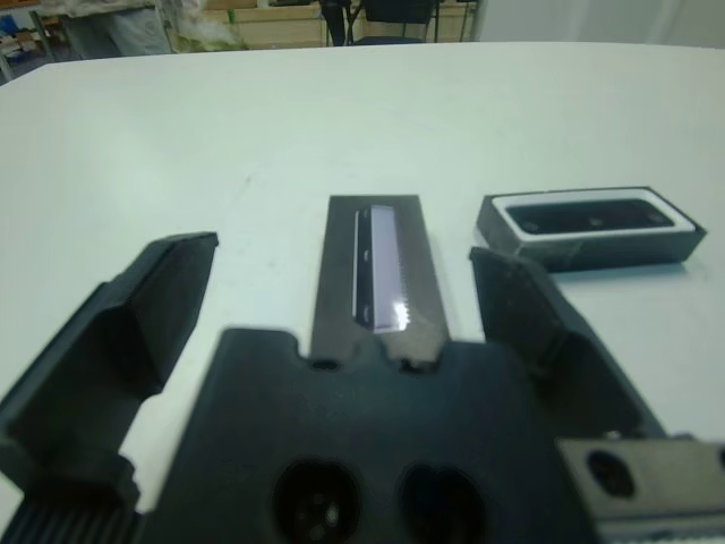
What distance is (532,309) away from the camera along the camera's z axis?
0.273 feet

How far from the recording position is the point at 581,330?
0.236ft

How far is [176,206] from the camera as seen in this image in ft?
0.883

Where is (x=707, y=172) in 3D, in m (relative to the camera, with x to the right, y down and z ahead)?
(0.319, -0.090, 0.282)

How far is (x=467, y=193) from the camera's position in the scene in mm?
275

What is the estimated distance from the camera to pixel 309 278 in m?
0.210

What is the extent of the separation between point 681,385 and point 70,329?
227mm

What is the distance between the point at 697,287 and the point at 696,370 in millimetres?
67

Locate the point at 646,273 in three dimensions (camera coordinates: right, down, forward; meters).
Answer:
(0.184, 0.000, 0.202)

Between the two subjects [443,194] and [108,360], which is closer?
[108,360]

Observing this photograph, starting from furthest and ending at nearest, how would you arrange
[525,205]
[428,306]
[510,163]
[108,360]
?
[510,163] → [525,205] → [428,306] → [108,360]

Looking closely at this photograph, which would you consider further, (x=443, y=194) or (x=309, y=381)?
(x=443, y=194)

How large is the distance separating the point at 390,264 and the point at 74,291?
19.4 cm

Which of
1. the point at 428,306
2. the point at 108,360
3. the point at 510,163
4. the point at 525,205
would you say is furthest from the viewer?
the point at 510,163

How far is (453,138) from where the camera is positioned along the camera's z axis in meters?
0.347

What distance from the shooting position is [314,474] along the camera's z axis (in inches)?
1.68

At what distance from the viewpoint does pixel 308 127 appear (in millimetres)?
380

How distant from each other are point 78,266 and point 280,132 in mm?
241

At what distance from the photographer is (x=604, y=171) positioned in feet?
0.957

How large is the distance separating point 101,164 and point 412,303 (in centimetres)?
34.8

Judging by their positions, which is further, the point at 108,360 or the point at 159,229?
the point at 159,229

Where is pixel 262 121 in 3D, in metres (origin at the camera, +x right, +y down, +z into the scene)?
(-0.099, -0.181, 0.396)

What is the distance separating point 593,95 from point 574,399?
51.2cm
